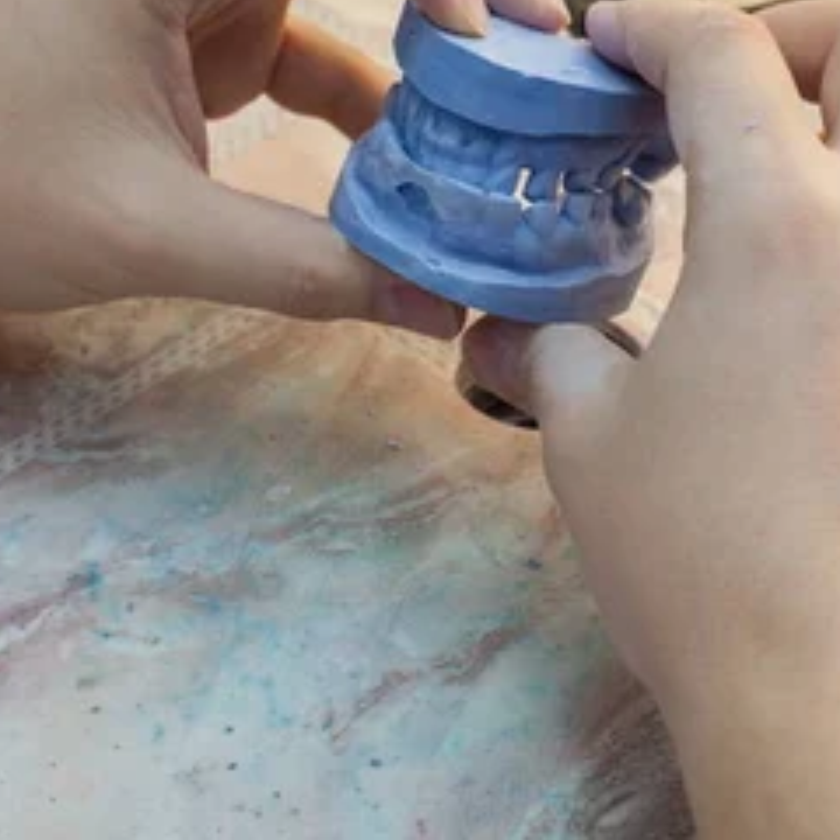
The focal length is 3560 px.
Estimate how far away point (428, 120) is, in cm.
72.5
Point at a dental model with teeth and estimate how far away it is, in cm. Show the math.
Pixel: (509, 173)
Edge pixels: (362, 138), (649, 218)
Size in pixels = √((649 − 362)² + (218 − 138)²) = 298 px
True size ≈ 6.0 cm
Depth = focal length × true size / size in pixels = 3560 × 6.0 / 298 = 71.7 cm
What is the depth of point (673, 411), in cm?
67.5
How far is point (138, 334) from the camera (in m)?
0.80
